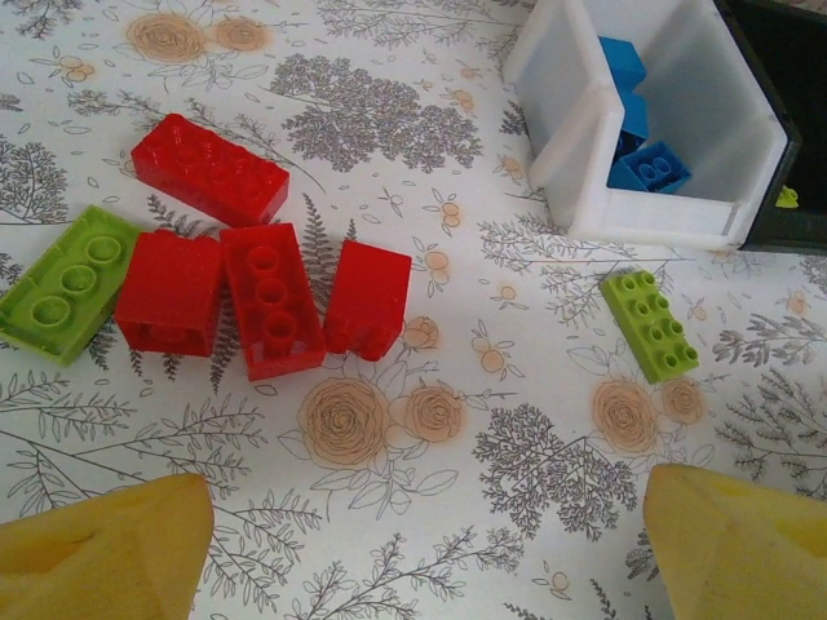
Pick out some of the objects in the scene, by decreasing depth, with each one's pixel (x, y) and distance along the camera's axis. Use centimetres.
blue toy brick: [627, 67], 34.4 cm
blue toy brick: [654, 168], 32.4 cm
white plastic bin: [704, 100], 32.1 cm
blue toy brick: [635, 131], 31.8 cm
green toy brick: [644, 317], 28.0 cm
red toy brick: [180, 158], 22.6 cm
red toy brick: [368, 299], 21.3 cm
red toy brick: [281, 332], 21.1 cm
green toy brick: [54, 310], 19.6 cm
red toy brick: [168, 301], 18.8 cm

